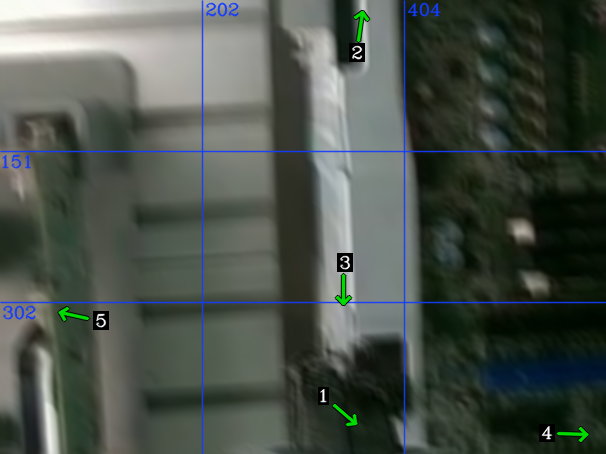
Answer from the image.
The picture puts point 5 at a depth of 12.1 in.
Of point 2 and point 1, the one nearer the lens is point 1.
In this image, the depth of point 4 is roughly 15.0 in.
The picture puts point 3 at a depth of 8.9 in.
